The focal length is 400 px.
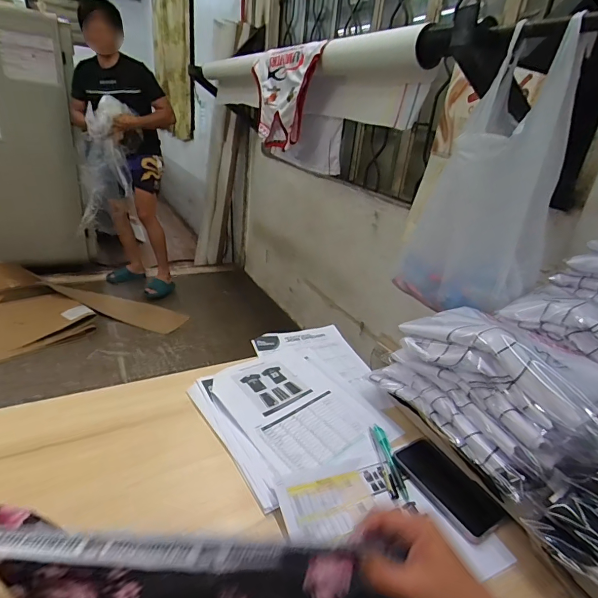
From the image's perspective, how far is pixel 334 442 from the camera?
0.649 m

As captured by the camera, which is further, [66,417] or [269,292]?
[269,292]

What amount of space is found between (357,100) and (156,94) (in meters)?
1.600

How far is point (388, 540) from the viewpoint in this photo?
0.313 m

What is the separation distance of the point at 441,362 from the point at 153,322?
1939mm

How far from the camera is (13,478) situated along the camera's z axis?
0.562 metres

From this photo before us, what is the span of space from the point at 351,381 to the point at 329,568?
1.576 ft

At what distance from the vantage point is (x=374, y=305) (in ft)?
5.848

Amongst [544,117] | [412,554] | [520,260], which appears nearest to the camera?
[412,554]

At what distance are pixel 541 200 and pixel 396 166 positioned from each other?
1.072 meters

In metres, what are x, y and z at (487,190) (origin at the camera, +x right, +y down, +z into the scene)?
(0.354, -0.203, 0.747)

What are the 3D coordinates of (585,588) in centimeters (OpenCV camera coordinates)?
(34.8, 35.2, 46.5)

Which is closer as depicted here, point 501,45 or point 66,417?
point 66,417

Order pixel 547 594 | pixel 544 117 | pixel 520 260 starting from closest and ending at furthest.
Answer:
pixel 547 594 < pixel 544 117 < pixel 520 260

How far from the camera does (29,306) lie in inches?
87.93

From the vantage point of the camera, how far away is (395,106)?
3.527ft

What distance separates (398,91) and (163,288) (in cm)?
212.0

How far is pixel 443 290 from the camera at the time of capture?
83.9 cm

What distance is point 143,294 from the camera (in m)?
2.634

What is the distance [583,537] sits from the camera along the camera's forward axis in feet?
1.436

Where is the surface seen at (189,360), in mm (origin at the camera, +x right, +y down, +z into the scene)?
(-548, 310, 2008)

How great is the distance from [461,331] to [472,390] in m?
0.090

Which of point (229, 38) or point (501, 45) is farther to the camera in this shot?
point (229, 38)
